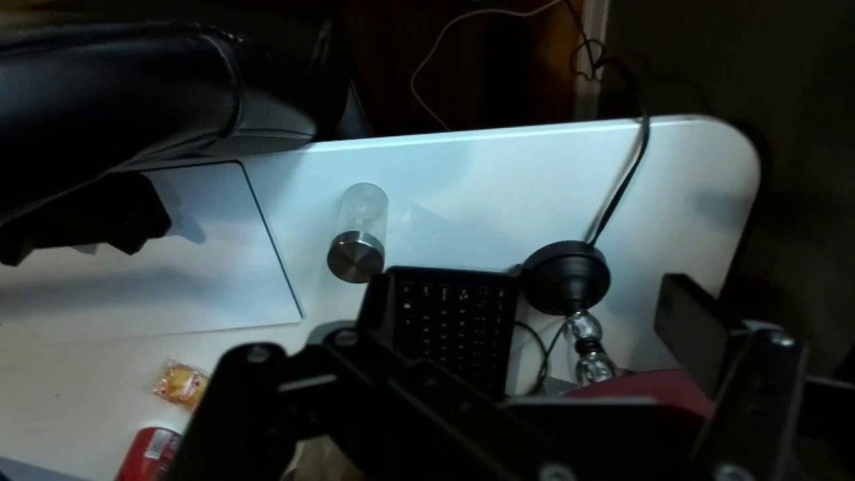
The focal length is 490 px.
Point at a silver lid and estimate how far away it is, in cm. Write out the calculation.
Pixel: (357, 254)
Opposite edges: (327, 256), (384, 256)
Size in the image = 384 − 327 = 57 px
Actual size ≈ 4.4 cm
Depth = focal length × actual size / size in the image = 490 × 4.4 / 57 = 37.8 cm
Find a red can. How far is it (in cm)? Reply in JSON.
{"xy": [152, 449], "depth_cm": 59.3}
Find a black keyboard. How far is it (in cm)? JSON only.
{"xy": [452, 304], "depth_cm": 50.1}
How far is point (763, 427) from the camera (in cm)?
8.2
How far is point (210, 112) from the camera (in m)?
0.264
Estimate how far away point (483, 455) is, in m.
0.073
